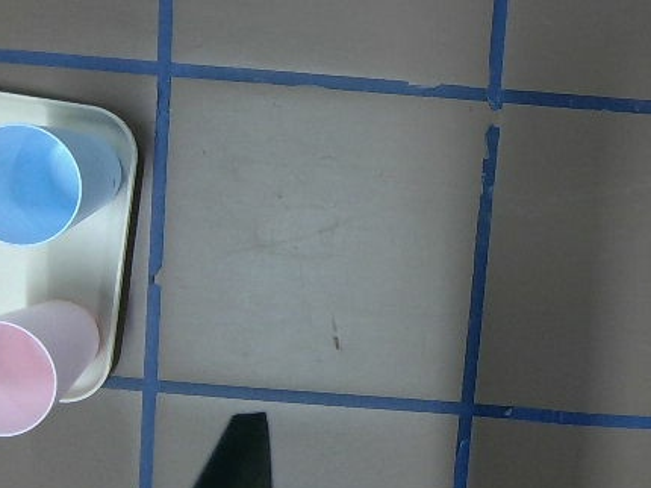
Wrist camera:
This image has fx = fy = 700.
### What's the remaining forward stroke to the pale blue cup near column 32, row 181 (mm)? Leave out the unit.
329

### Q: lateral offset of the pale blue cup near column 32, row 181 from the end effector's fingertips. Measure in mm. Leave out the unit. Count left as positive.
288

